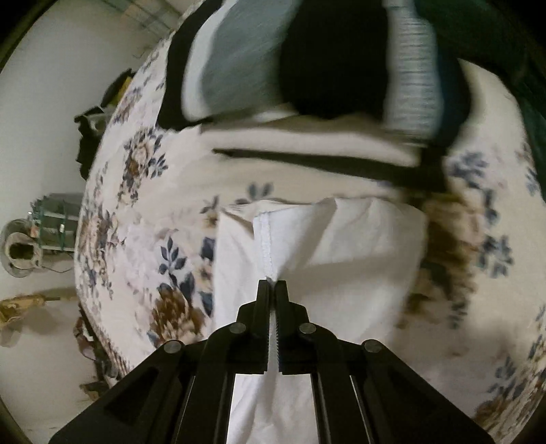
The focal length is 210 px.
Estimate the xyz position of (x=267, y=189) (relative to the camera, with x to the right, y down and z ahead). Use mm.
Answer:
(-6, -64, 306)

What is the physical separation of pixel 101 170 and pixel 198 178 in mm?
544

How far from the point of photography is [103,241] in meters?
0.488

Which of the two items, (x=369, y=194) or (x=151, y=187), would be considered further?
(x=151, y=187)

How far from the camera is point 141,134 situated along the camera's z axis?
1.542 ft

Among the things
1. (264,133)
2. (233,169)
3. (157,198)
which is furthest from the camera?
(157,198)

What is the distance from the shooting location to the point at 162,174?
403 millimetres

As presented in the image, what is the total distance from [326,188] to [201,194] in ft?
0.701

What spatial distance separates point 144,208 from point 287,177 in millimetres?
338

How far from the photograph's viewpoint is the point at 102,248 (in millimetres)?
488

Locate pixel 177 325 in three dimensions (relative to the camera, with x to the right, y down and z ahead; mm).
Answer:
(-177, 176, 344)

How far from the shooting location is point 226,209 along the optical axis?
1.055 ft

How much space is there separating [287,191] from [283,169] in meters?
0.034

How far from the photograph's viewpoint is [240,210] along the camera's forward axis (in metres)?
0.311

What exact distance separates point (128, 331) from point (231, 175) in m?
0.467

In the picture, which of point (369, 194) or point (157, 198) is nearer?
point (369, 194)

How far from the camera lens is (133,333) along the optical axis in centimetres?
39.8

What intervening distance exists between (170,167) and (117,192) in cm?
24.1

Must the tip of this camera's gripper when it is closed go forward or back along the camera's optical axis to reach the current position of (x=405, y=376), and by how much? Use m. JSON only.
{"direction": "back", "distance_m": 0.082}

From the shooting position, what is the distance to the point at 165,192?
392 millimetres

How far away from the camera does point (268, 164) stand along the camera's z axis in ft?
1.009

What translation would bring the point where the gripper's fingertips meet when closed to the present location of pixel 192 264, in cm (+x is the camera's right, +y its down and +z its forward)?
(-13.6, 1.8, 21.3)

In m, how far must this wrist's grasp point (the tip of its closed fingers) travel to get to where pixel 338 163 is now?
0.185

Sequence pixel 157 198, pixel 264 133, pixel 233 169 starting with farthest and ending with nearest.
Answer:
pixel 157 198 → pixel 233 169 → pixel 264 133

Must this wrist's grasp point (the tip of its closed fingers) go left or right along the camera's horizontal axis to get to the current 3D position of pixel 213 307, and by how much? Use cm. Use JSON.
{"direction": "left", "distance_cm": 9.5}

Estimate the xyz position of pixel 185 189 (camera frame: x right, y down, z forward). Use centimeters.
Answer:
(-16.2, -8.3, 37.0)

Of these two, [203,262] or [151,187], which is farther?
[151,187]
